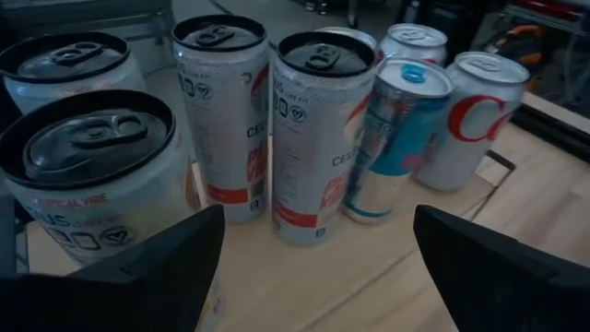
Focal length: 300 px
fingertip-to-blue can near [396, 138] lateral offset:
right 2.2 inches
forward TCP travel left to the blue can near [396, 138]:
3.9 inches
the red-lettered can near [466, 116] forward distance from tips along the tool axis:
5.7 inches
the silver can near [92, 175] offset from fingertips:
left 2.9 inches, up 0.9 inches and back 0.4 inches
